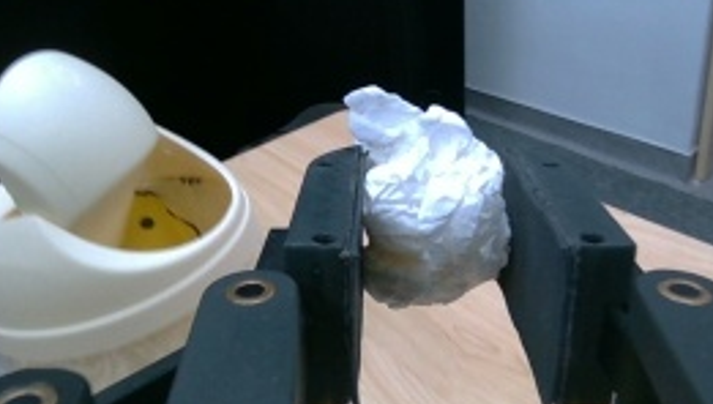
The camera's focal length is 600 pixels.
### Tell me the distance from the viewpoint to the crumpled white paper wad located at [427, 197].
9.5 cm

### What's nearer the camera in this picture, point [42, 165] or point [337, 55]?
point [42, 165]

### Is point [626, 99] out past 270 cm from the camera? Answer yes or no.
no

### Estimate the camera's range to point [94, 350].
25.2 cm

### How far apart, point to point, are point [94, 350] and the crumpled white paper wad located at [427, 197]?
20.6 cm

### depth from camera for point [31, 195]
23.8 cm

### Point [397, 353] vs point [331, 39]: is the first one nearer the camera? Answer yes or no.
yes

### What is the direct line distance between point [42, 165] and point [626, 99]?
159.8 cm

